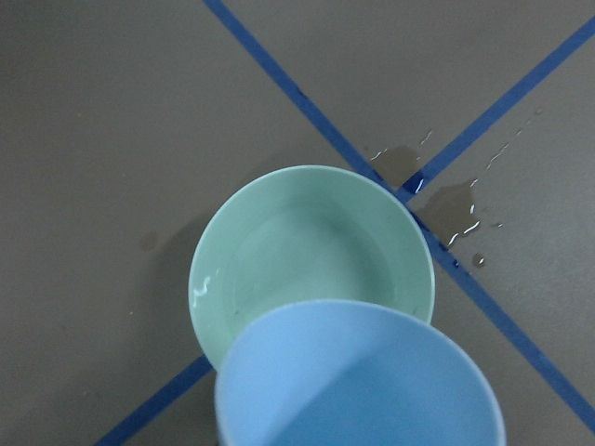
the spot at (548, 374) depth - 0.245m
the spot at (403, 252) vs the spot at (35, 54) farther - The spot at (35, 54)
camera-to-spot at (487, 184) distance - 0.271m
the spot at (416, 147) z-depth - 0.276m
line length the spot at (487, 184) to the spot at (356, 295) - 0.112m
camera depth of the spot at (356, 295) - 0.245m
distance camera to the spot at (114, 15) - 0.292m
